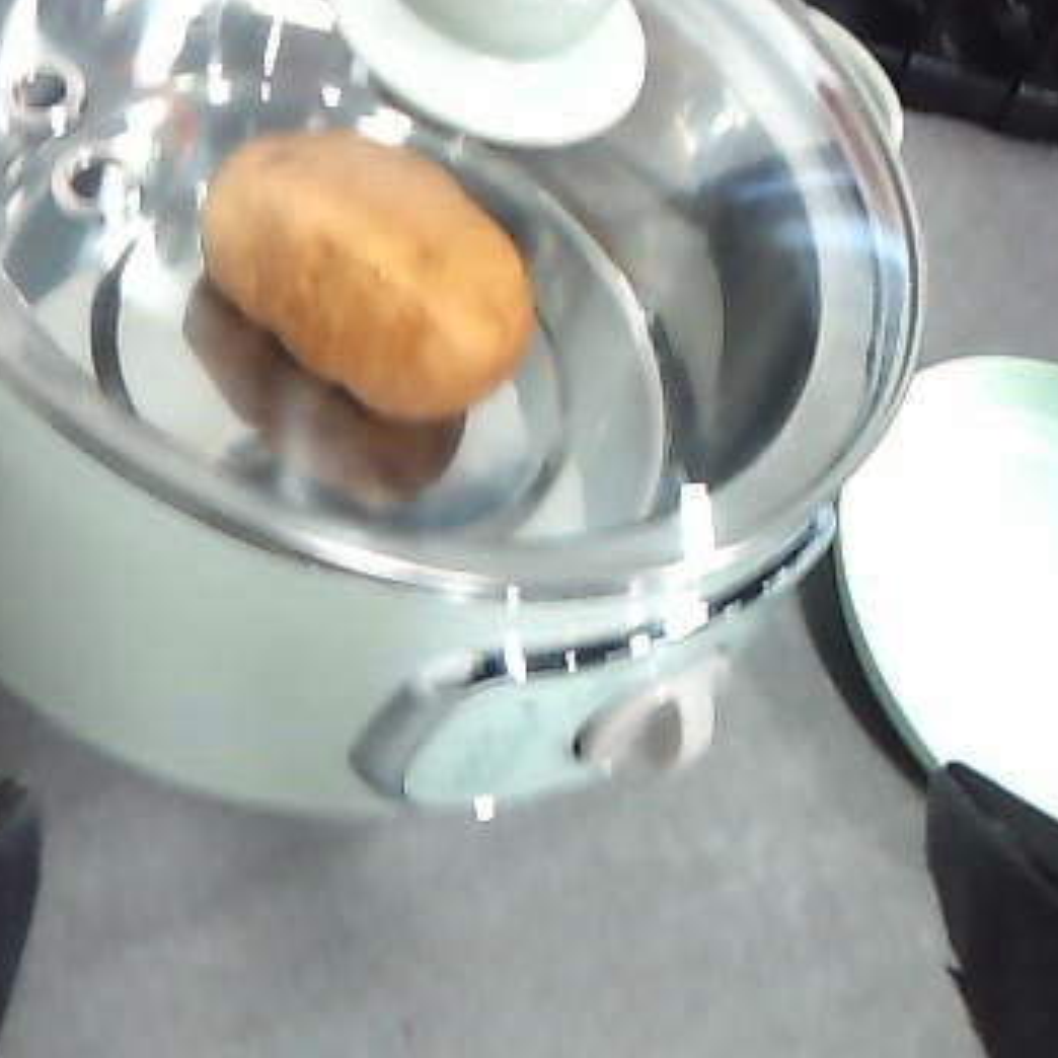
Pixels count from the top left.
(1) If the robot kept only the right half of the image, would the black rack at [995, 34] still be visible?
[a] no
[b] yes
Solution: [b] yes
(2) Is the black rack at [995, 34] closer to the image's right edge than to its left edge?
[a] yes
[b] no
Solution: [a] yes
